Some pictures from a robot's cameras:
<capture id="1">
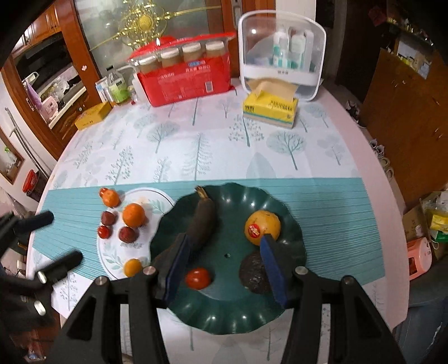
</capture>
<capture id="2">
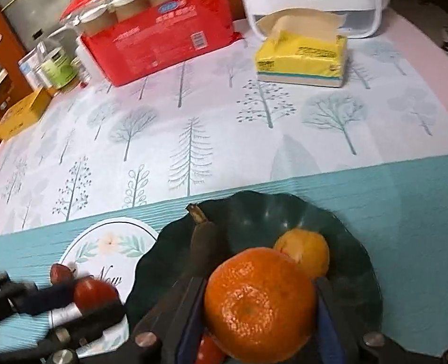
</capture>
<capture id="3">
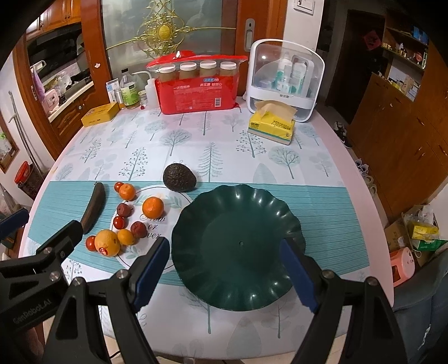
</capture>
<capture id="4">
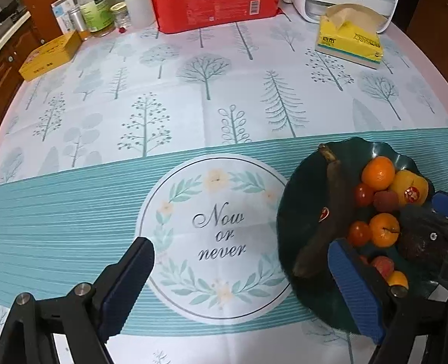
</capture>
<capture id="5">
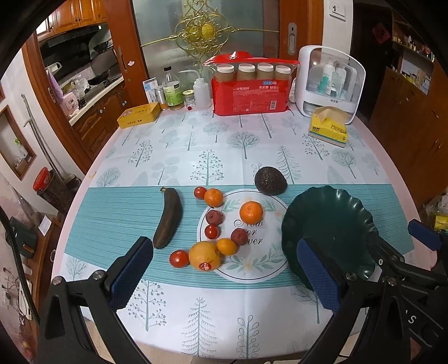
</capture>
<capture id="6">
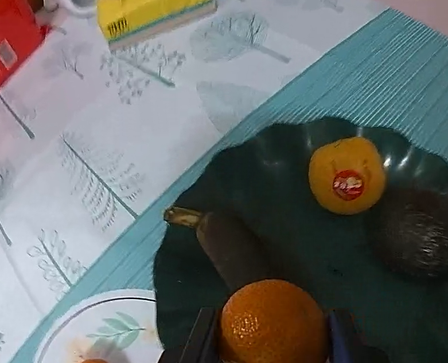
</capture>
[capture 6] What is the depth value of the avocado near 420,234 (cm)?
I'd say 17.5 centimeters.
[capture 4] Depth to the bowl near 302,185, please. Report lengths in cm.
Somewhere near 25.3 centimeters.
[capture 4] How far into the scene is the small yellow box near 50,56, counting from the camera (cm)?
It's 41.9 centimeters away.
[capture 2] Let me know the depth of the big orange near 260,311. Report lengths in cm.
Looks like 9.1 centimeters.
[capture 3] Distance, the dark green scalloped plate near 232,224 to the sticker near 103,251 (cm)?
They're about 25.2 centimeters apart.
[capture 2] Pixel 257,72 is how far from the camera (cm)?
About 42.8 centimeters from the camera.
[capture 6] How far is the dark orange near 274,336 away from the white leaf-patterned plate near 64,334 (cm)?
About 21.6 centimeters apart.
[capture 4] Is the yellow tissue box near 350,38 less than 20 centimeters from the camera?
No.
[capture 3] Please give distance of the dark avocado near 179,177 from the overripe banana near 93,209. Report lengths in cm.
That's roughly 21.7 centimeters.
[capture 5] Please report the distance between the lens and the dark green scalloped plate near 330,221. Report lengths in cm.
30.9 centimeters.
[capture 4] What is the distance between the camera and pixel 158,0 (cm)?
Approximately 35.4 centimeters.
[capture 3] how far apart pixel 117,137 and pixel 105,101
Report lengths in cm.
It's about 40.4 centimeters.
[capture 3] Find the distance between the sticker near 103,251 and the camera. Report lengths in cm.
About 24.0 centimeters.
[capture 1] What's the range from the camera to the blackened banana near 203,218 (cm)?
The blackened banana near 203,218 sits about 25.3 centimeters away.
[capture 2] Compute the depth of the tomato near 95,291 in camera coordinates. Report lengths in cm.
15.4 centimeters, roughly.
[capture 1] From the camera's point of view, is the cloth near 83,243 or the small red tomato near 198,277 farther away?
It would be the cloth.
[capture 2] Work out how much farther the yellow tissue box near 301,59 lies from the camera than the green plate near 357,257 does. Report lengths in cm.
Approximately 15.4 centimeters.
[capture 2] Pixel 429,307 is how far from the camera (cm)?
Roughly 19.6 centimeters from the viewpoint.
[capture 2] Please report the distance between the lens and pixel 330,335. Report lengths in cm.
Around 7.8 centimeters.
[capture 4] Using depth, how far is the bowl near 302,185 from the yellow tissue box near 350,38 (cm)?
My estimate is 31.5 centimeters.
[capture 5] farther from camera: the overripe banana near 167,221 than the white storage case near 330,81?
No.
